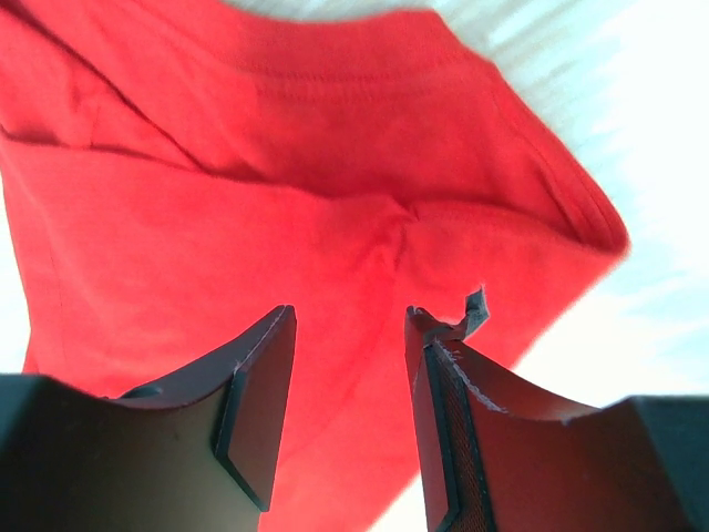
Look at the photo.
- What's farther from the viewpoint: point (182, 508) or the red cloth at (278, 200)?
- the red cloth at (278, 200)
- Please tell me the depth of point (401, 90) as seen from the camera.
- 6.0 inches
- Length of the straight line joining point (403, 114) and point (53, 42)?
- 6.0 inches
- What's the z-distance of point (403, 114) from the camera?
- 6.1 inches
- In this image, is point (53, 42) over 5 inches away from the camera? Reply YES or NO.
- YES
